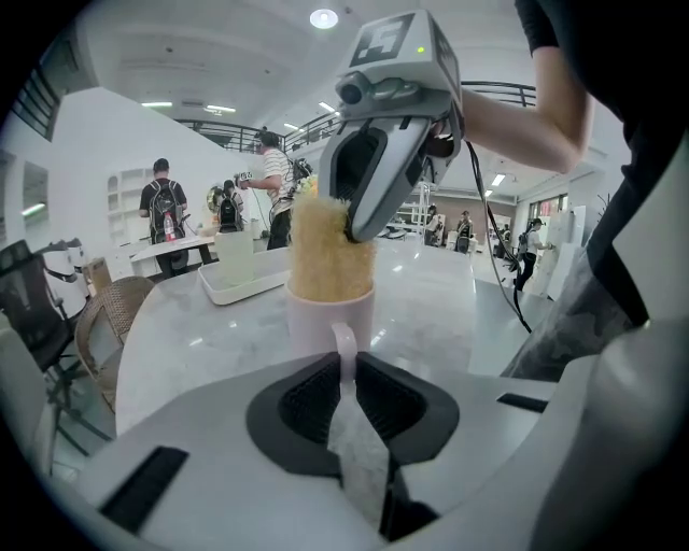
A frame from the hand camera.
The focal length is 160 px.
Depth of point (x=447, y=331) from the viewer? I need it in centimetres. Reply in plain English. The distance between the lens and point (x=447, y=331) is 21.4 cm.
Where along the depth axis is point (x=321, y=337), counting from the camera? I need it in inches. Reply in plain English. Point (x=321, y=337) has a depth from the camera of 4.8 in.
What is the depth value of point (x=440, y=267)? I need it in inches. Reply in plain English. Point (x=440, y=267) appears at a camera distance of 20.2 in.
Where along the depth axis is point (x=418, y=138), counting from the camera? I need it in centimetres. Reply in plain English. From the lens, point (x=418, y=138) is about 8.2 cm away.
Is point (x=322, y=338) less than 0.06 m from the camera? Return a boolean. False
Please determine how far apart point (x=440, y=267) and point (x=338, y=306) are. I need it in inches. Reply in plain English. Point (x=338, y=306) lies at a distance from point (x=440, y=267) of about 20.4 in.
